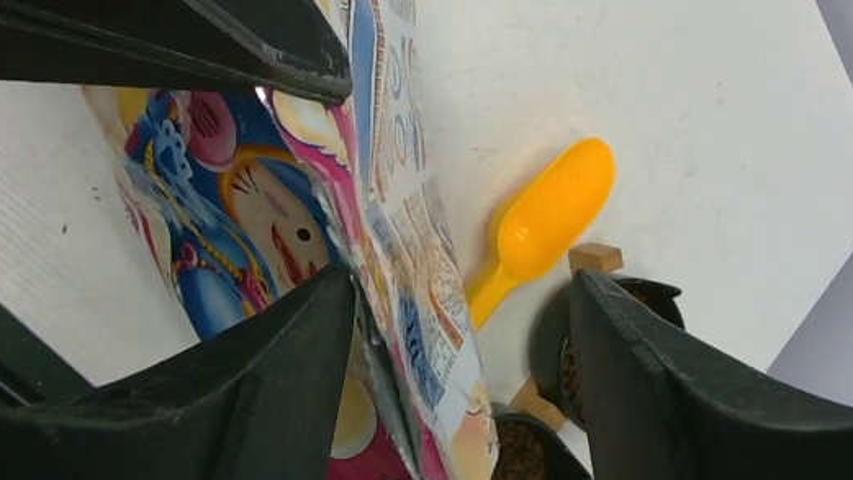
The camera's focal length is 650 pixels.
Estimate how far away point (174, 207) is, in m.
0.277
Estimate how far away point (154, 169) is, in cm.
27.1
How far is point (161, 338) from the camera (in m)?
0.398
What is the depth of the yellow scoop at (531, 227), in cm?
50.6
